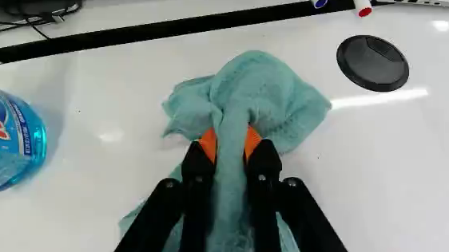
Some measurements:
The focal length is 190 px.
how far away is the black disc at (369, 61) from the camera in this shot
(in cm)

I'd say 25 centimetres.

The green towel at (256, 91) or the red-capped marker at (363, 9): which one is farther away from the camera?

Farther: the red-capped marker

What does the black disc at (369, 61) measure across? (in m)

Something like 0.09 metres.

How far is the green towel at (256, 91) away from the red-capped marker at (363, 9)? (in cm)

Roughly 22 centimetres.

